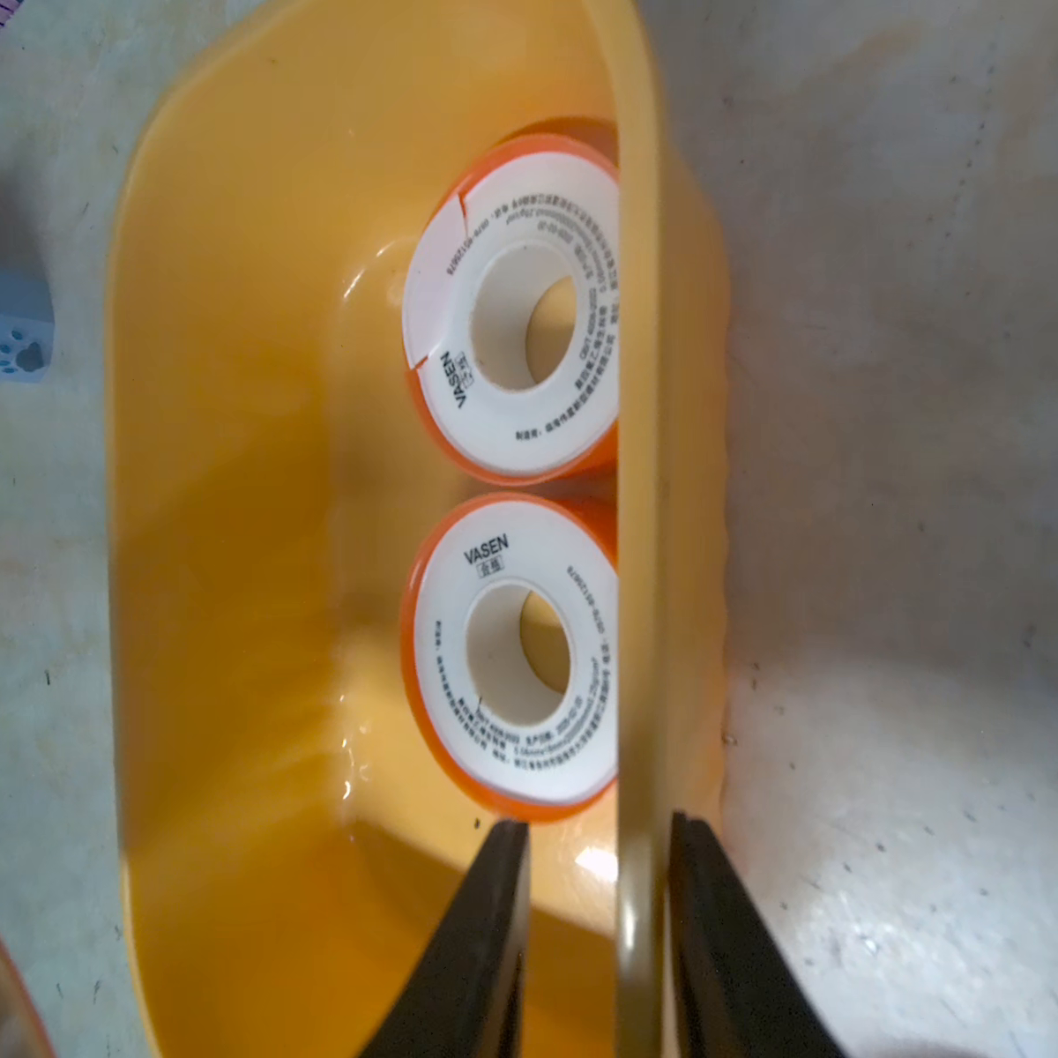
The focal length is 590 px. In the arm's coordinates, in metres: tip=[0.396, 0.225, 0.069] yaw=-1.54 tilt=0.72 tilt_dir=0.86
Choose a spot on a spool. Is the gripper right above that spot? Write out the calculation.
Spool: at (515, 406)
Where the gripper would land: (704, 743)
Gap right in the picture ≈ -0.033 m
Gap up in the picture ≈ 0.074 m
Picture right, in the arm's axes = (cos(yaw), sin(yaw)) = (cos(-1.54), sin(-1.54)) = (0.031, -1.000)
Picture up, in the arm's axes = (-sin(yaw), cos(yaw)) = (1.000, 0.031)
Move = gap right * picture right + gap up * picture up = -0.033 * (0.031, -1.000) + 0.074 * (1.000, 0.031) = (0.073, 0.035) m
Goal = tip + move = (0.396, 0.225) + (0.073, 0.035) = (0.469, 0.260) m
Length of the move = sqrt(0.073^2 + 0.035^2) = 0.081 m
Lined up (within 0.02 m)? 0.081 >= 0.02, so no
